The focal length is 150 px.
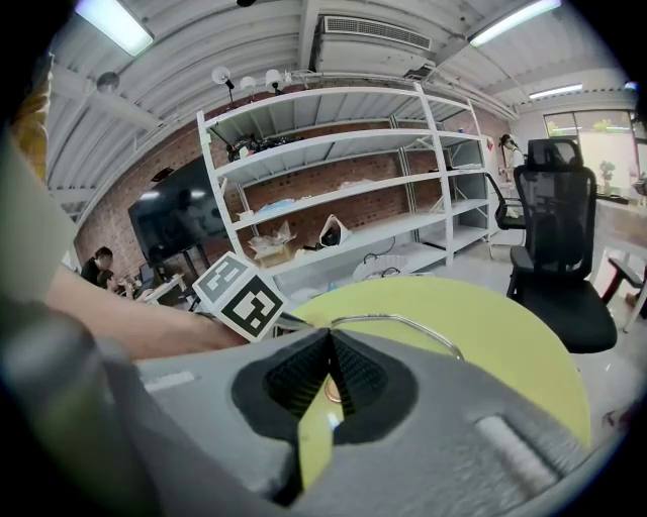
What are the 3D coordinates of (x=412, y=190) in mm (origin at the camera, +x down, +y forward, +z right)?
(-848, 1789, 1140)

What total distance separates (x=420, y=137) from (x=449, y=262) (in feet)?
4.50

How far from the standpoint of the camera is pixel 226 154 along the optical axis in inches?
54.04

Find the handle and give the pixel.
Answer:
[331, 389]

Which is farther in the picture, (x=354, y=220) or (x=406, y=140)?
(x=354, y=220)

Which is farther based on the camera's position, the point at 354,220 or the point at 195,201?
the point at 354,220

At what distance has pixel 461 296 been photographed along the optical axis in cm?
25.9

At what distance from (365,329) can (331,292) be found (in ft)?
0.59

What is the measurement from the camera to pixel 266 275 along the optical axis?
1.17 m

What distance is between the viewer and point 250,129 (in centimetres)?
113.1

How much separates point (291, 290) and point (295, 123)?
1.78 m

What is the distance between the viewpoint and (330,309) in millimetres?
369

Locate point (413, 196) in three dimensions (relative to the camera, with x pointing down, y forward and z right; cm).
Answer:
(-77.3, 181.6, 116.2)

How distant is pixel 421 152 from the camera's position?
174.7 centimetres

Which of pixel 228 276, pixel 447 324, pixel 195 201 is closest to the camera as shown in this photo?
pixel 228 276

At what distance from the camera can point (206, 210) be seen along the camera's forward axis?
1102 mm

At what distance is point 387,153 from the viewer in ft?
5.57

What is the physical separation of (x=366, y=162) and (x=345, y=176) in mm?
339
